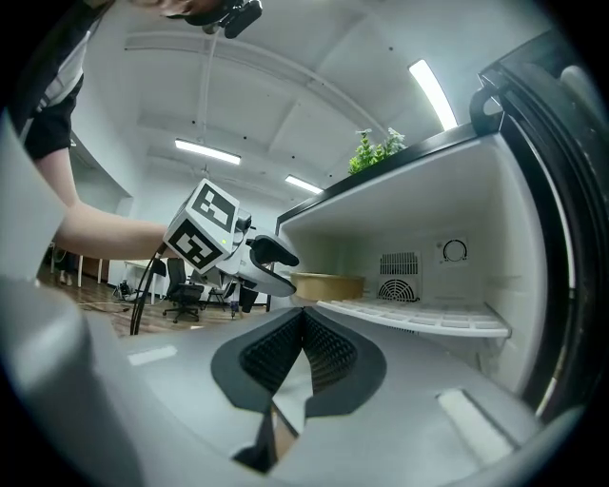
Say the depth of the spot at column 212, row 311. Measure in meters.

2.51

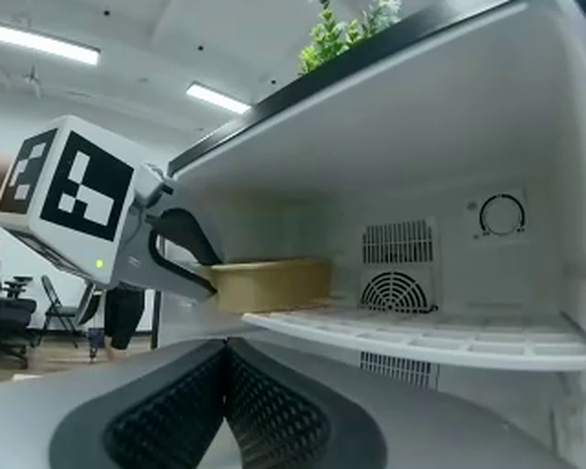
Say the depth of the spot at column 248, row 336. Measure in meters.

0.38

